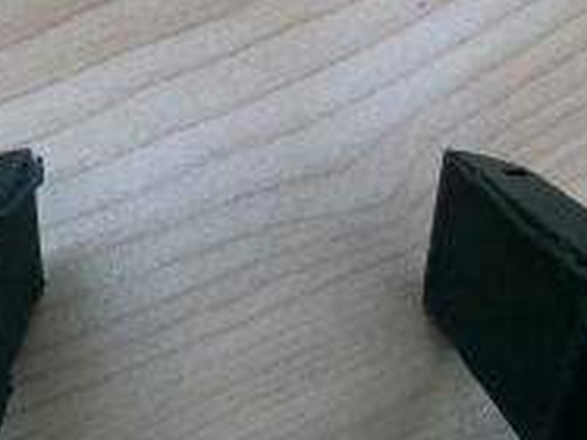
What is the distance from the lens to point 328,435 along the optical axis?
0.326ft

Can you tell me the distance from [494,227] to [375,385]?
0.104ft

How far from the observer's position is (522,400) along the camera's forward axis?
81mm

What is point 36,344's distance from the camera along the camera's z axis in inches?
3.86

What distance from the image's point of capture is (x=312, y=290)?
0.356ft

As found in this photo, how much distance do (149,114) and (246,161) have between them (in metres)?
0.019

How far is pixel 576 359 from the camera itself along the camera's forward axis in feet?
0.242

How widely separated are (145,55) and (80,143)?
22 millimetres

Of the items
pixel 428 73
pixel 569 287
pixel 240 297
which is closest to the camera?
pixel 569 287

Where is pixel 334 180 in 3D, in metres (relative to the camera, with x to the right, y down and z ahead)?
(0.006, -0.007, 0.118)

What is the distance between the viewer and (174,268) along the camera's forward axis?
0.350 feet

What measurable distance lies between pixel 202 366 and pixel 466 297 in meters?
0.038

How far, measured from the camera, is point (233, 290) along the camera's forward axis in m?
0.107

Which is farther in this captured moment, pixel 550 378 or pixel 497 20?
pixel 497 20

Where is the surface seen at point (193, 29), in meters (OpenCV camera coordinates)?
(-0.019, -0.036, 0.128)

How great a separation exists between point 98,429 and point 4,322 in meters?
0.026

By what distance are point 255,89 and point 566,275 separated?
6.7 centimetres

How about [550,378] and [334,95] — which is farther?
[334,95]

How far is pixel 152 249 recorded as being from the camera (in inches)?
4.23

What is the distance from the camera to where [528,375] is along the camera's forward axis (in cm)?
8.0

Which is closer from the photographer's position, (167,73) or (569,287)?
(569,287)

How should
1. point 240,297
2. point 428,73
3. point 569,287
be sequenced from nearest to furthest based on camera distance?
point 569,287 < point 240,297 < point 428,73

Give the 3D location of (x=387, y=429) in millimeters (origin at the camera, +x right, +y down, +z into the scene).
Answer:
(13, 30, 101)
